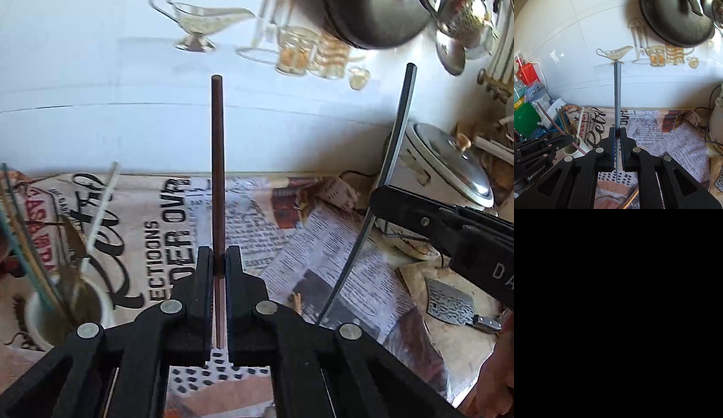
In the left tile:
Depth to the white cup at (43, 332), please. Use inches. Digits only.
7.0
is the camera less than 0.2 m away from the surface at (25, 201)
No.
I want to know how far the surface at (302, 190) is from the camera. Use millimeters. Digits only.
557
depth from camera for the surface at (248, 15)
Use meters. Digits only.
0.277
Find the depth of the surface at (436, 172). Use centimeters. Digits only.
38.9
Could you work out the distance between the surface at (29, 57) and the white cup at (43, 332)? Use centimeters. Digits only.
32.2
